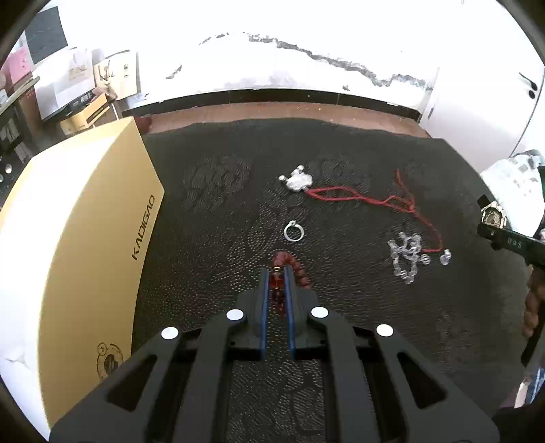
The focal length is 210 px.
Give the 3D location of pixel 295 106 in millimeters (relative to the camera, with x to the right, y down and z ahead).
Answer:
(154, -805, 1308)

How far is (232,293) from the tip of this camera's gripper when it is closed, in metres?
0.062

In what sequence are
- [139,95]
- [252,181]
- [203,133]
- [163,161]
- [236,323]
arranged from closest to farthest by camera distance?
[236,323]
[252,181]
[163,161]
[203,133]
[139,95]

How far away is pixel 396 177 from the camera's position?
26.8 cm

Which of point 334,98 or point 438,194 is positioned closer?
point 438,194

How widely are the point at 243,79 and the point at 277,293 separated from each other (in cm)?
147.5

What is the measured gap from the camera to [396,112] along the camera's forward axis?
54.35 inches

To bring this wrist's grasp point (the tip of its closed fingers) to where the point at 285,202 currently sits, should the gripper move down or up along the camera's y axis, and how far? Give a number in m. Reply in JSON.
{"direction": "up", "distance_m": 0.055}

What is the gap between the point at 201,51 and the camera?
95.6 centimetres

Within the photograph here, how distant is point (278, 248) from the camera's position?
0.199 metres

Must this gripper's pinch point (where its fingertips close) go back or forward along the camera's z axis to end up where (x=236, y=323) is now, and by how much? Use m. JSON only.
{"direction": "back", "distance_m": 0.057}

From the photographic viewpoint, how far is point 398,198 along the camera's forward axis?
243 millimetres

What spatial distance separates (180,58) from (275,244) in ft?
4.821

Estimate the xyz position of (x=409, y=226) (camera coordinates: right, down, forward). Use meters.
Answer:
(0.168, 0.006, 0.219)

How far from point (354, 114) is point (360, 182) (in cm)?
136.4

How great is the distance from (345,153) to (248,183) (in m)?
0.156

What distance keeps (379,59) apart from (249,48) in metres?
0.925

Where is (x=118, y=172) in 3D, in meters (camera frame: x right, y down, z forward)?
(-0.129, -0.040, 0.135)

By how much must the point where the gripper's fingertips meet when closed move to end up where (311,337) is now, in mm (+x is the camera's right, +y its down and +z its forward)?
(14, 9, -62)

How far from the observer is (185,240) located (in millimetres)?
200

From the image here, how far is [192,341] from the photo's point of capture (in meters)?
0.067

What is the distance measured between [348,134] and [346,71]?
128.5 centimetres

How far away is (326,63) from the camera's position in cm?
110.2

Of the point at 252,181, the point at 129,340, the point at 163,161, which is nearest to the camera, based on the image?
the point at 129,340

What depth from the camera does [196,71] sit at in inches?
42.12

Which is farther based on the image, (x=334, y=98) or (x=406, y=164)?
(x=334, y=98)

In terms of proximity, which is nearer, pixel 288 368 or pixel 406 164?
pixel 288 368
